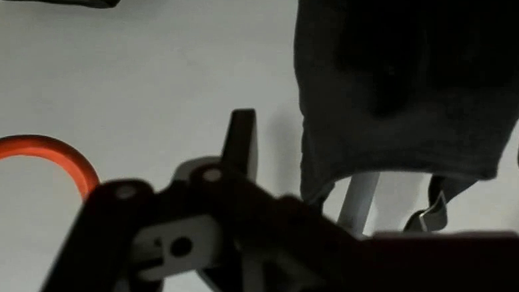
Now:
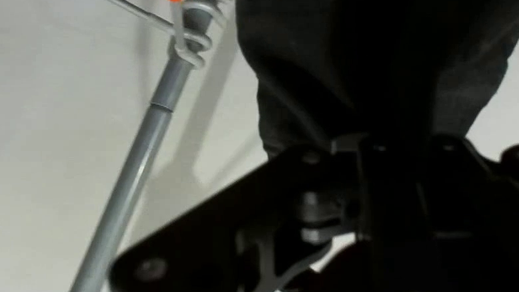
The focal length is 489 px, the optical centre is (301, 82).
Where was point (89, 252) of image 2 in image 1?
out of view
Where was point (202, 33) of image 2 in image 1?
hidden
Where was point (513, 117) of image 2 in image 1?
out of view
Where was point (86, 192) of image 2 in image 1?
out of view
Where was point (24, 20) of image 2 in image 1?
hidden
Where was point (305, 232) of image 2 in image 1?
on the gripper
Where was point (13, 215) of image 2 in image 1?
out of view
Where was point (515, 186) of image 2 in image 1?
on the gripper
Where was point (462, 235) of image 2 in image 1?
on the gripper
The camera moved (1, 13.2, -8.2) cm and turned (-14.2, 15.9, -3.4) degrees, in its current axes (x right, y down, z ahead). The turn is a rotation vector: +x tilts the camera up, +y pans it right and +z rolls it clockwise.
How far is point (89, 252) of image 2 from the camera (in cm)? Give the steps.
In image 1: out of view, so can't triangulate
Estimated depth ~ 48.1 cm
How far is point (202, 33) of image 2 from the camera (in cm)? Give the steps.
In image 1: hidden, so can't triangulate
Estimated depth ~ 56.6 cm
